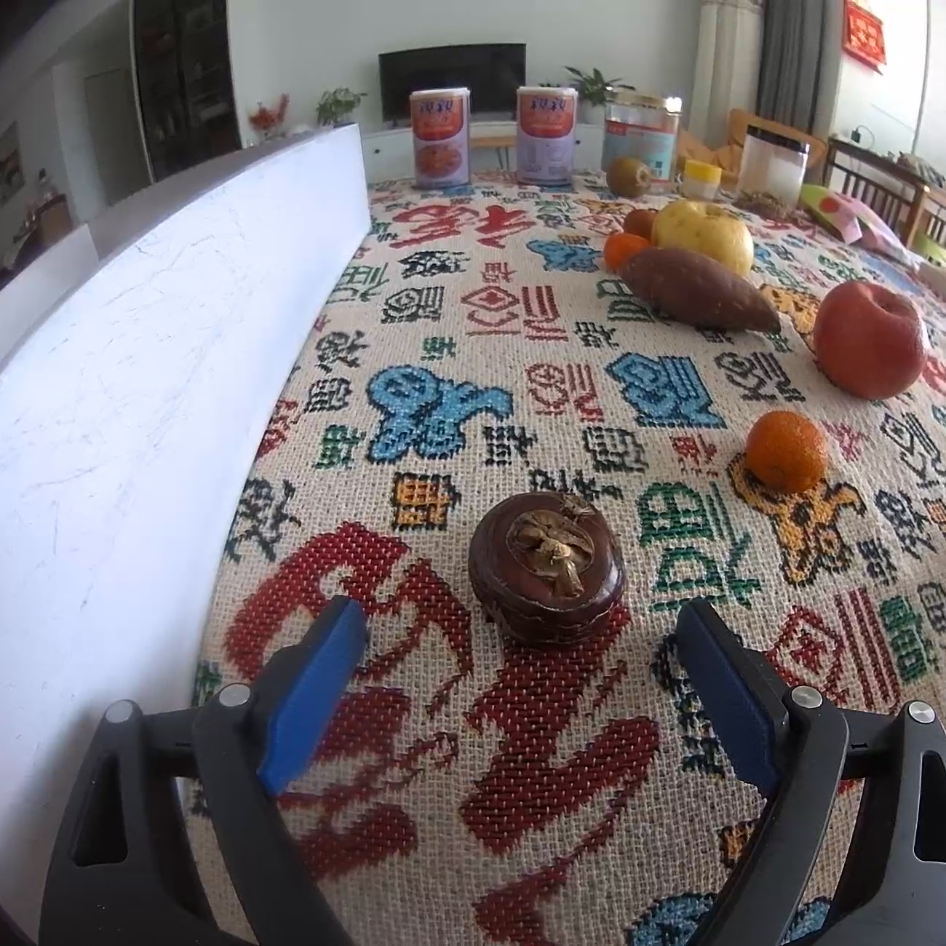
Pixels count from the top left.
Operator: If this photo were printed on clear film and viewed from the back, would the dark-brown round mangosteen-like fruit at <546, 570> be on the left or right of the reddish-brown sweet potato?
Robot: Right.
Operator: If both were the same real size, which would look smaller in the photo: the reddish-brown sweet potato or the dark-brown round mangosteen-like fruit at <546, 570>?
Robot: The reddish-brown sweet potato.
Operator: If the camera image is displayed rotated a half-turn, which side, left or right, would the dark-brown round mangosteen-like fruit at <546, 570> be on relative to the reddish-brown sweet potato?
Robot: Right.
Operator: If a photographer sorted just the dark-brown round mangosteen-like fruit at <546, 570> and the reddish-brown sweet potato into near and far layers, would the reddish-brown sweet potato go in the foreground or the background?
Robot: The background.
